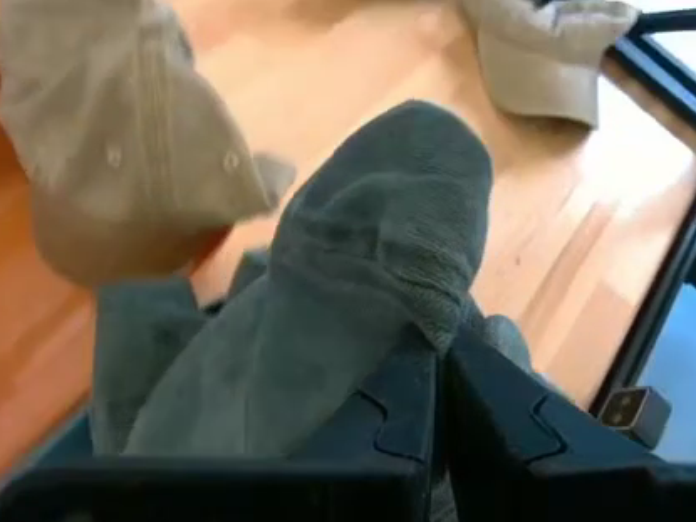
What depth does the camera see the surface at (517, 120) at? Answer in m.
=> ~0.595 m
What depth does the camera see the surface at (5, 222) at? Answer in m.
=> ~0.399 m
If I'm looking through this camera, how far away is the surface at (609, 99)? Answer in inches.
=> ~25.7 in
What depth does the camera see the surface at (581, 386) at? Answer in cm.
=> ~48.5 cm
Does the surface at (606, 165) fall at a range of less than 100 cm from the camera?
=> Yes
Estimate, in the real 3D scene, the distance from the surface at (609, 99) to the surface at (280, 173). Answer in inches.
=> ~20.5 in
